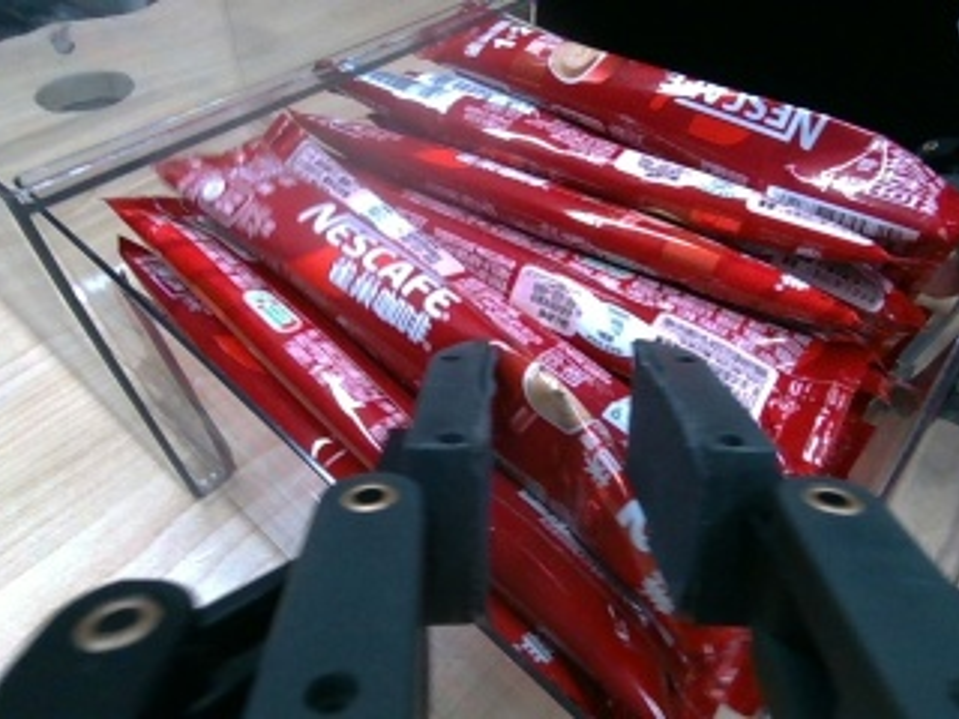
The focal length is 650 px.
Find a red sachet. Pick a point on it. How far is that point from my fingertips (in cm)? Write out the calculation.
Where the fingertips would meet: at (553, 402), depth ≈ 11.4 cm
Red sachet: at (570, 217), depth ≈ 13.8 cm
Forward = object depth - fingertip depth = 13.8 - 11.4 = 2.4 cm
Right of the fingertips ≈ 0.6 cm
Down from the fingertips ≈ -3.8 cm
Total distance = √(forward² + right² + down²) = √(2.4² + 0.6² + (-3.8)²) = 4.5 cm
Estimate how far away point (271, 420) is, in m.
0.121
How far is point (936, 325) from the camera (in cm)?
13.4
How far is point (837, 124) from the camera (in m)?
0.145
